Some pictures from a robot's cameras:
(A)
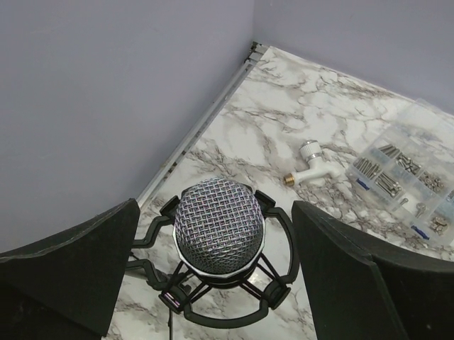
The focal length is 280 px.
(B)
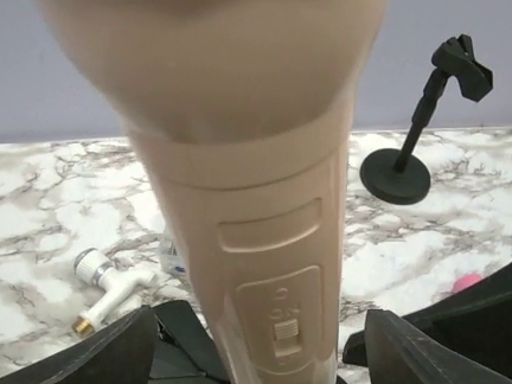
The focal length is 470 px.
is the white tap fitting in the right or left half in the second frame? left
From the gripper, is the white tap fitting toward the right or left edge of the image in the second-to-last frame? right
